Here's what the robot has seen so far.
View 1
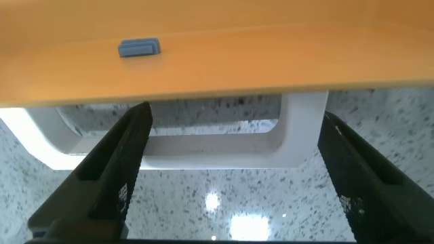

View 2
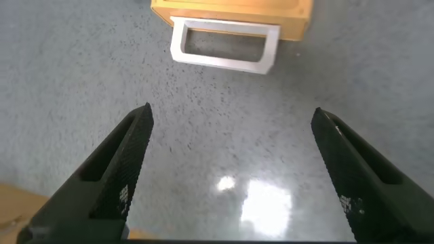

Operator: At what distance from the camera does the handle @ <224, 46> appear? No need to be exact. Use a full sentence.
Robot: Seen from the camera, the handle @ <224, 46> lies at a depth of 33 centimetres.
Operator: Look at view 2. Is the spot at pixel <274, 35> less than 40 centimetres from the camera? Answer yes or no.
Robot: yes
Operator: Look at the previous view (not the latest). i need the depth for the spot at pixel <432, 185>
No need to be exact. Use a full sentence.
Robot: From the lens, the spot at pixel <432, 185> is about 14 centimetres away.
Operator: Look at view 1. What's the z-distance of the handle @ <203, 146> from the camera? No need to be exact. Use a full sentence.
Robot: Seen from the camera, the handle @ <203, 146> lies at a depth of 12 centimetres.
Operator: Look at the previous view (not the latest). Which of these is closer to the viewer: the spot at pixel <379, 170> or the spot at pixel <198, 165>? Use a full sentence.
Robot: Checking the spot at pixel <379, 170> against the spot at pixel <198, 165>, the one with less depth is the spot at pixel <379, 170>.
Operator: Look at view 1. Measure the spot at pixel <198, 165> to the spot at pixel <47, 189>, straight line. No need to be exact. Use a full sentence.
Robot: distance from the spot at pixel <198, 165> to the spot at pixel <47, 189> is roughly 15 centimetres
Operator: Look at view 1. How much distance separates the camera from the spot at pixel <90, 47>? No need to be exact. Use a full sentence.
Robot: Seen from the camera, the spot at pixel <90, 47> lies at a depth of 11 centimetres.
